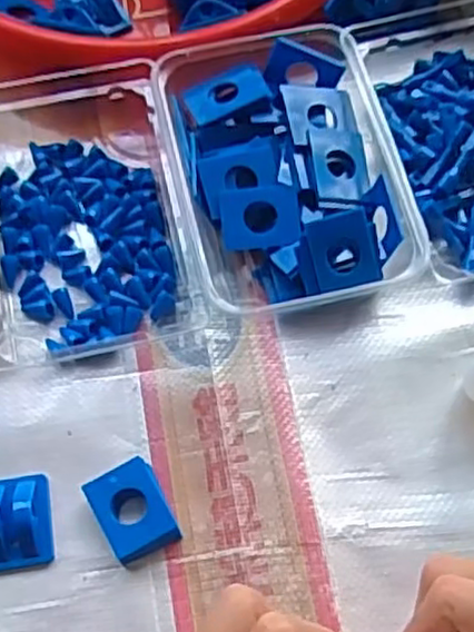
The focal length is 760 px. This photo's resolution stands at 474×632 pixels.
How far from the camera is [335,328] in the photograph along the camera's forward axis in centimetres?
40.6

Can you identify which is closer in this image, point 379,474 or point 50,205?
point 379,474

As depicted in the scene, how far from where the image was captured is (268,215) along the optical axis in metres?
0.412

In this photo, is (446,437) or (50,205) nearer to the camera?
(446,437)

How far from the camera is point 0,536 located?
0.346 m

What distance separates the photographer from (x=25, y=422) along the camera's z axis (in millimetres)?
384

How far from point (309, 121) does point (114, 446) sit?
207mm

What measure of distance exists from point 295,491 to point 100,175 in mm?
215

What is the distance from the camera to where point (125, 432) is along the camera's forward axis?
0.380m

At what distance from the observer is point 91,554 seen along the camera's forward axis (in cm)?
34.9

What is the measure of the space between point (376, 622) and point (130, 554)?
118mm

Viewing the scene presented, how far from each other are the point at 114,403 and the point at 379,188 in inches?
7.09

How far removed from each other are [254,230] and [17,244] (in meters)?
0.130

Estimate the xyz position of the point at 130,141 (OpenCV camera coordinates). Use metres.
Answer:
(-0.062, -0.099, 0.481)

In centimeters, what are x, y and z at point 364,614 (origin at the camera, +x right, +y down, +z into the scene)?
(5.8, 13.7, 32.6)

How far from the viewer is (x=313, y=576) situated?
0.335 metres

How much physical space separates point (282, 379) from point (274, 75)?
0.576 feet

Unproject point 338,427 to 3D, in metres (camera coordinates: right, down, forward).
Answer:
(0.051, 0.057, 0.375)

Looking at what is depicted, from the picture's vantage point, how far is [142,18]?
520 mm

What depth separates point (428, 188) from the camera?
16.83 inches
